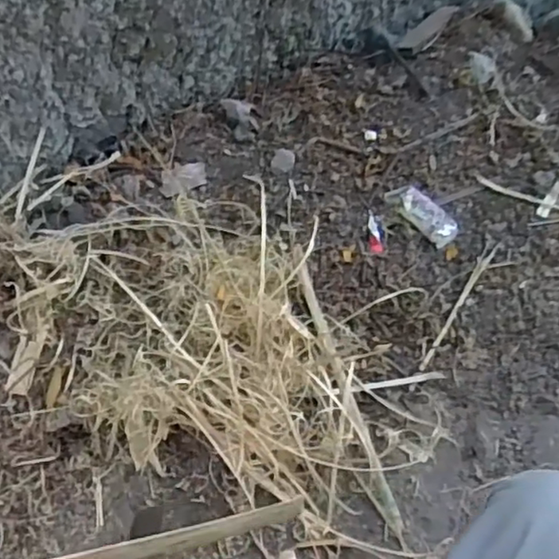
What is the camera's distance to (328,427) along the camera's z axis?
2.775 ft

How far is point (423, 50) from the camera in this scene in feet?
4.155

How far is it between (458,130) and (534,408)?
0.536 metres

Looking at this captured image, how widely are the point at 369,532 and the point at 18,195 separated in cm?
72.1

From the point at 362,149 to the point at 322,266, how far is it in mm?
258

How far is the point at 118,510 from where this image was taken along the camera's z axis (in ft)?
2.593

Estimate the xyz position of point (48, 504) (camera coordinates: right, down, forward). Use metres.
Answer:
(-0.296, 0.289, 0.783)

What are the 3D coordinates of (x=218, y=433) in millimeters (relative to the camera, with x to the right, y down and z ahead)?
(-79, 201, 809)

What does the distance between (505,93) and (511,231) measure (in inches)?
13.01

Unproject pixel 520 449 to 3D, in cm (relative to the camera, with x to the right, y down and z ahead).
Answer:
(34.5, 24.4, 90.8)

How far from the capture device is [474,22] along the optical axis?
1.344 metres

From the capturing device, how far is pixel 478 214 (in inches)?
44.11

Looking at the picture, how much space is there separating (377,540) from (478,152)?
0.731 meters

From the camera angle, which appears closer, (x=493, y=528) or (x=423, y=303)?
(x=493, y=528)

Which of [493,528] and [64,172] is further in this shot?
[64,172]

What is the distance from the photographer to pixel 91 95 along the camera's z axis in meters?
0.997

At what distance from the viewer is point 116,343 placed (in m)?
0.852

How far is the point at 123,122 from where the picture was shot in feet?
3.480

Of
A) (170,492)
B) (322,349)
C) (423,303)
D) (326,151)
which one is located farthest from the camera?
(326,151)

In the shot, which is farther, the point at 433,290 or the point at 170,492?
the point at 433,290

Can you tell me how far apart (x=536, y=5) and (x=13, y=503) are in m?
1.672

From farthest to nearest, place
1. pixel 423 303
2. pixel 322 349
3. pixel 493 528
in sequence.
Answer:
pixel 423 303 > pixel 322 349 > pixel 493 528

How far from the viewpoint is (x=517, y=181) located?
118.3 cm
